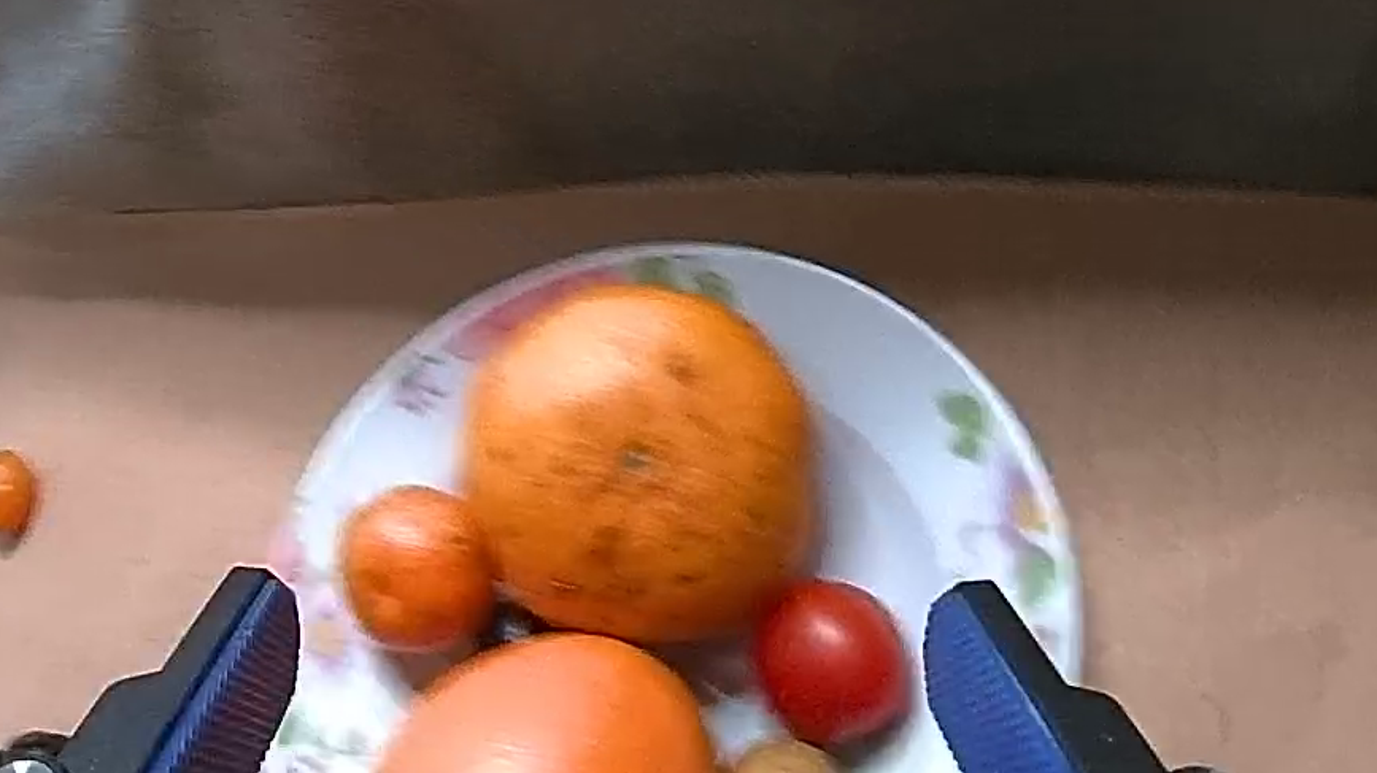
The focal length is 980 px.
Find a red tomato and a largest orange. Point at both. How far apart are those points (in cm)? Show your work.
Red tomato: pixel (833, 659), depth ≈ 17.4 cm
Largest orange: pixel (639, 461), depth ≈ 17.3 cm
Gap in the image plane ≈ 5.3 cm
Depth gap = 17.4 − 17.3 = 0.1 cm
Total distance = √(gap in the image plane² + depth gap²) = √(5.3² + 0.1²) = 5.3 cm
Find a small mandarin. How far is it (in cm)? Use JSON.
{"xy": [416, 569], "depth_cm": 19.7}
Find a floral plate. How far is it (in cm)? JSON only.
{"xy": [980, 473], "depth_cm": 18.4}
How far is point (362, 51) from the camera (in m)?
0.21
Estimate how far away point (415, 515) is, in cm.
20.2
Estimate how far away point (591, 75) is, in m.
0.22
